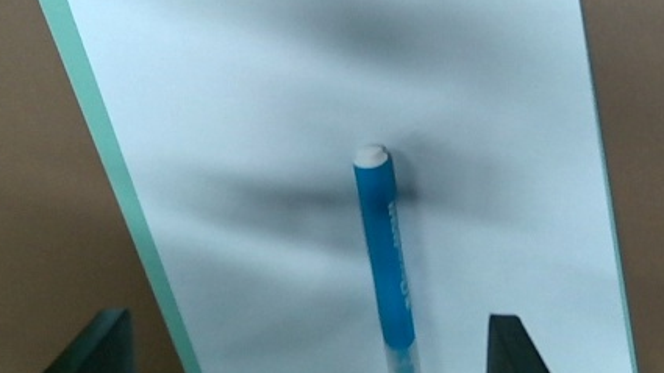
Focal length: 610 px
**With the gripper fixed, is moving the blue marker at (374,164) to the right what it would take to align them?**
Nope

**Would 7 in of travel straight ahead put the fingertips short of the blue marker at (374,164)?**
Nope

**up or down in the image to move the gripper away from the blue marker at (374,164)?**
Down

